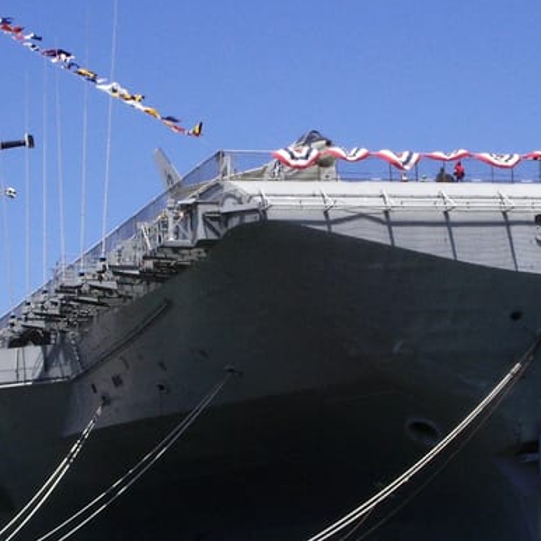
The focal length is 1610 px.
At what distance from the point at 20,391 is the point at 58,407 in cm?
67

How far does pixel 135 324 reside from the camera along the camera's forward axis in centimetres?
2212

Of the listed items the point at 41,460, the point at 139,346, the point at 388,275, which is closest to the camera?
the point at 388,275

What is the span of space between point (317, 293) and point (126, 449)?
6092mm

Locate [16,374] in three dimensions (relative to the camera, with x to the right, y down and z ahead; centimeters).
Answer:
(-397, 163, 2519)

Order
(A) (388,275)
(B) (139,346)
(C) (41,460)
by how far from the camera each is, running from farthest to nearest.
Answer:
(C) (41,460)
(B) (139,346)
(A) (388,275)

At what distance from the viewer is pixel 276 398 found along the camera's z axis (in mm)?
21223

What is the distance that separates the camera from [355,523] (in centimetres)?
2195

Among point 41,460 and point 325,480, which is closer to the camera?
point 325,480

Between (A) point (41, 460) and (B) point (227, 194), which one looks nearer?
(B) point (227, 194)

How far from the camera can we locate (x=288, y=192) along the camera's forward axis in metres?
18.8

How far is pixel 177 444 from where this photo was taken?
23.2 metres

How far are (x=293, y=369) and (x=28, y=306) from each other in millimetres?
5986

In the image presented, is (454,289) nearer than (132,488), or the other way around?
(454,289)

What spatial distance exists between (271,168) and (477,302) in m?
3.08

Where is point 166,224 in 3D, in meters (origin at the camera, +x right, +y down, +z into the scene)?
(-1.31, -0.57, 20.25)

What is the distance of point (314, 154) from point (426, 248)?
212 cm

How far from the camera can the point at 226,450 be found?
74.7 ft

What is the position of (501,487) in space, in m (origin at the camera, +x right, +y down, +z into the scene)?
(2.98, 2.80, 20.69)

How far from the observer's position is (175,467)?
23.7m

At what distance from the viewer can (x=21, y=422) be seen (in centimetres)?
2630

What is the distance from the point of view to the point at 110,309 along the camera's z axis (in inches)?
906

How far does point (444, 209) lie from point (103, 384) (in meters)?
7.31
